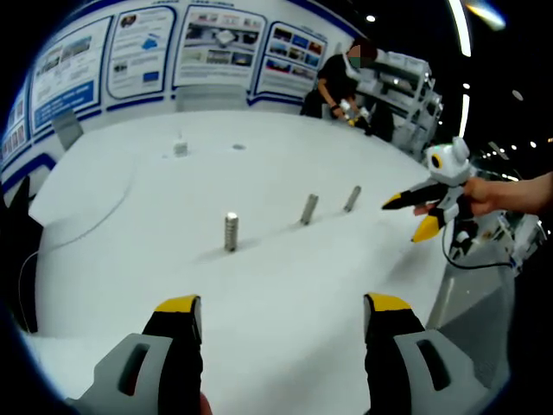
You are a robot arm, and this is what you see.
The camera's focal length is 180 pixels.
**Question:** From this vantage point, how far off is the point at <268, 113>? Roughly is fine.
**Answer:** roughly 102 cm

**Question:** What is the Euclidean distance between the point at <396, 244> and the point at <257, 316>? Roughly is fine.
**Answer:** roughly 30 cm

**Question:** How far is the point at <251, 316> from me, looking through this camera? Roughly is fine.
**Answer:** roughly 17 cm

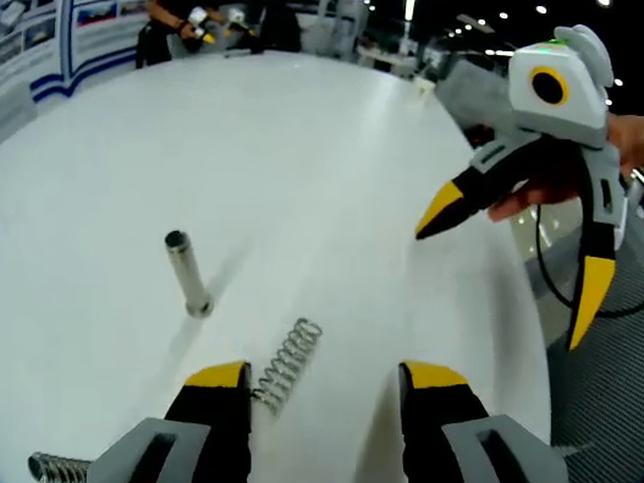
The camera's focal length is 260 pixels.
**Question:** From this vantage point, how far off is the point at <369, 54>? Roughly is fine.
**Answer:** roughly 412 cm

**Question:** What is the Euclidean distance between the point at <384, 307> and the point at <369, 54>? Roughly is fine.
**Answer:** roughly 553 cm

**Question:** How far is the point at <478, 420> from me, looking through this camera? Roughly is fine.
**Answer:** roughly 5 cm

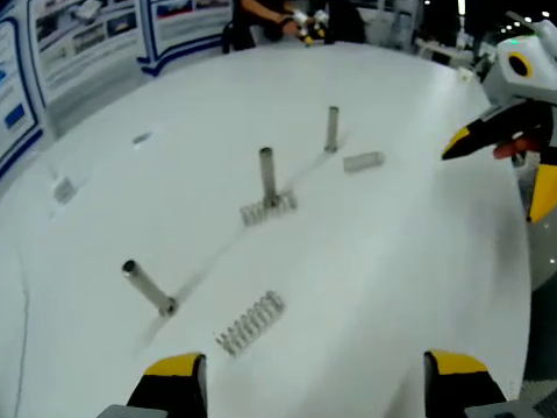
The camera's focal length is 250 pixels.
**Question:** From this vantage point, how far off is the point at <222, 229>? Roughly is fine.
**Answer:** roughly 22 cm

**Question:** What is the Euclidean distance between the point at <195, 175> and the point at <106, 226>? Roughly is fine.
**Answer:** roughly 13 cm

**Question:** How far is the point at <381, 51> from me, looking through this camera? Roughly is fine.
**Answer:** roughly 114 cm

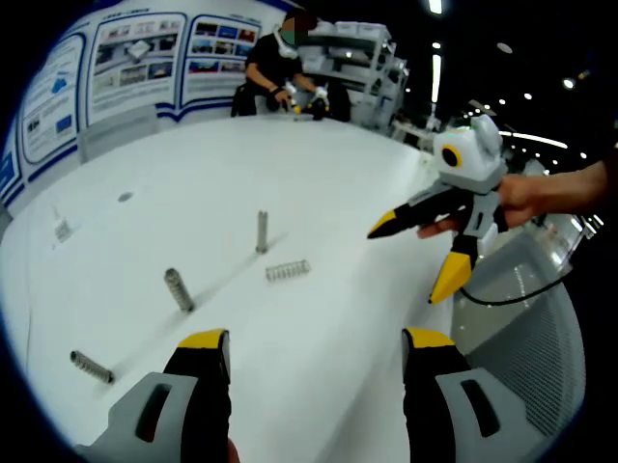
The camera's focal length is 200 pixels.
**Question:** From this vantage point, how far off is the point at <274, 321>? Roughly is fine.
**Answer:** roughly 19 cm

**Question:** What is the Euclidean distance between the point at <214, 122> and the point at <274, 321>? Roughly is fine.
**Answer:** roughly 106 cm

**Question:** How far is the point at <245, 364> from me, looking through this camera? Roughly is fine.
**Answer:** roughly 15 cm

